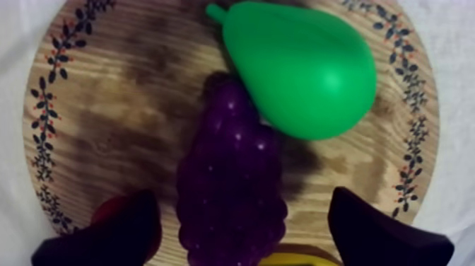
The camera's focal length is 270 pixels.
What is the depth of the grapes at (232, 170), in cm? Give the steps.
Physical size: about 5.5 cm
Opposite edges: (178, 170), (281, 170)
Apparent size = 281 - 178 = 103 px
Depth = focal length * physical size / apparent size = 270 * 5.5 / 103 = 14.4 cm
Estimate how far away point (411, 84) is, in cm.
16.1
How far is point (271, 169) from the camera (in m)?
0.141
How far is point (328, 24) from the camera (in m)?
0.108
